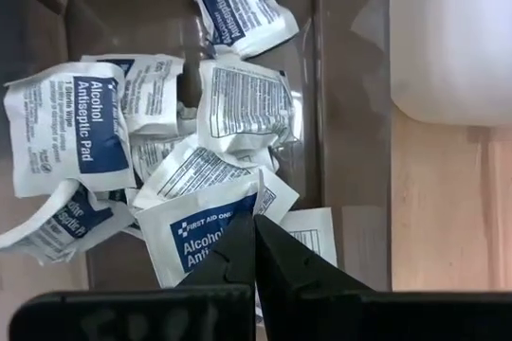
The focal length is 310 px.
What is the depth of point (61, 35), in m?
0.146
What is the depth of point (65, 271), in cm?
15.8
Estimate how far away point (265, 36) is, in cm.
13.5
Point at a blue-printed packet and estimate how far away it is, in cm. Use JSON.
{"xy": [77, 221], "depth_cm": 11.8}
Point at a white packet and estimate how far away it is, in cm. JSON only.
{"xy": [62, 102], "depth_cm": 11.3}
